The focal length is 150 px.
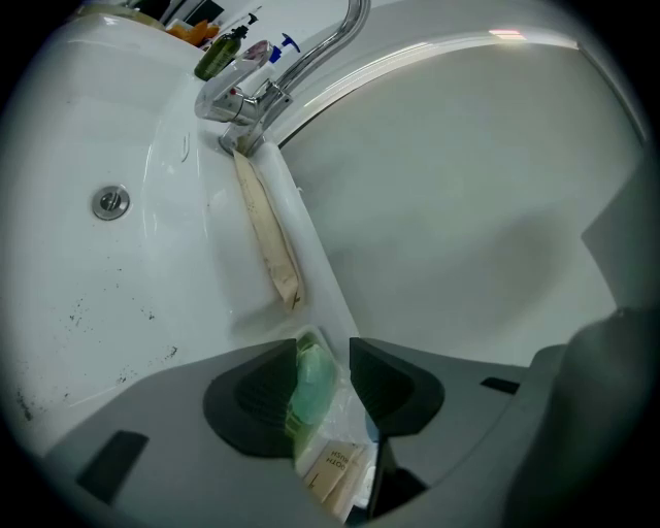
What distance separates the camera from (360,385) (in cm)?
8.5

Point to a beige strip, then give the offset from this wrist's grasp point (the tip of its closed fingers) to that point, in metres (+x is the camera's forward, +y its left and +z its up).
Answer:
(265, 232), offset (0.044, 0.074, 0.086)

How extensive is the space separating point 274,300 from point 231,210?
0.333 ft

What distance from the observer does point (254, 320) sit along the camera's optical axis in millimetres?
121

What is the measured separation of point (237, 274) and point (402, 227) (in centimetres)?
34.4

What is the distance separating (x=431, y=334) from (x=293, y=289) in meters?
0.386

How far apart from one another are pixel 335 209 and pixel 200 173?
32.6 centimetres

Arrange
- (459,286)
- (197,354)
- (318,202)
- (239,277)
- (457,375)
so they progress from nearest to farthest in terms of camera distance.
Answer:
(457,375), (197,354), (239,277), (459,286), (318,202)

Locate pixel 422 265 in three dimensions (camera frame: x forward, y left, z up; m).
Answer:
(0.332, -0.218, -0.004)

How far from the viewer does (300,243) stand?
17.5 cm

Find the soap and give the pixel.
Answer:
[311, 381]

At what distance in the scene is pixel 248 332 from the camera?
113 mm

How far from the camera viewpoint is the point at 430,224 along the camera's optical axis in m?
0.311

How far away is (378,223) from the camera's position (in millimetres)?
362

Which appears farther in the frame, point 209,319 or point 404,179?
point 404,179

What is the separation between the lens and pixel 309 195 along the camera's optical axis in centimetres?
43.5

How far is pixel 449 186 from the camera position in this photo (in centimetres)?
27.9

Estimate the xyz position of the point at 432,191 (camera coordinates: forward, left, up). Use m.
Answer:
(0.297, -0.235, 0.165)

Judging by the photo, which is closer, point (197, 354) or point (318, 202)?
point (197, 354)
